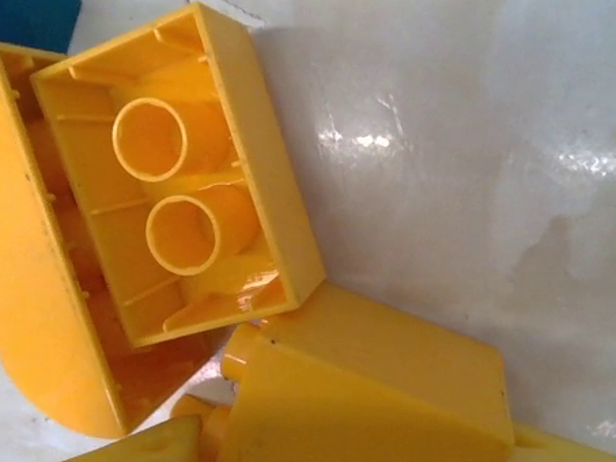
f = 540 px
the spot at (605, 93) camera range:
8.6 centimeters.
distance from camera to the upside-down yellow lego seen at (186, 197):
8.4 centimeters.
the spot at (597, 219) depth (from camera):
9.0 centimeters.
the spot at (556, 424) camera range:
9.8 centimeters.
the spot at (83, 326) z-depth:
8.4 centimeters.
spatial distance the upside-down yellow lego seen at (186, 197) to the spot at (556, 424):
7.9 centimeters.
